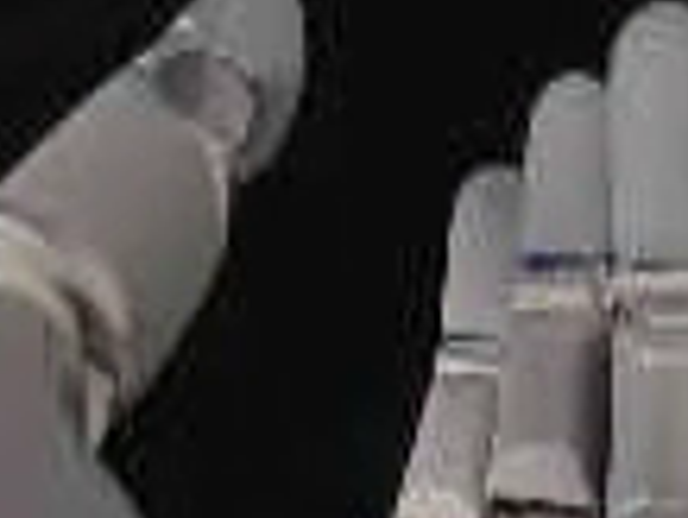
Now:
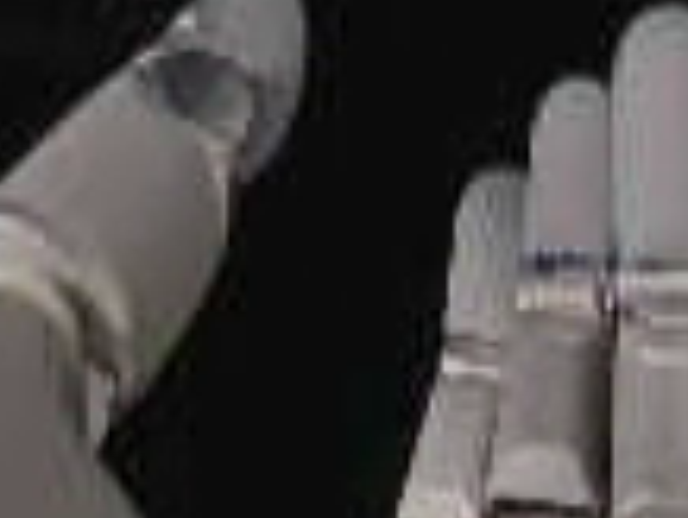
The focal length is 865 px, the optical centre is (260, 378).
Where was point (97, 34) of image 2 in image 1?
[96, 35]
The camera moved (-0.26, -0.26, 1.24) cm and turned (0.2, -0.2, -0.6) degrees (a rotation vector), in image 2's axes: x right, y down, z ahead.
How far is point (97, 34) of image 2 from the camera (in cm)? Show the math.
Same point in image 1: (96, 35)
Lens distortion: too large to triangulate
Depth ≈ 92.2 cm
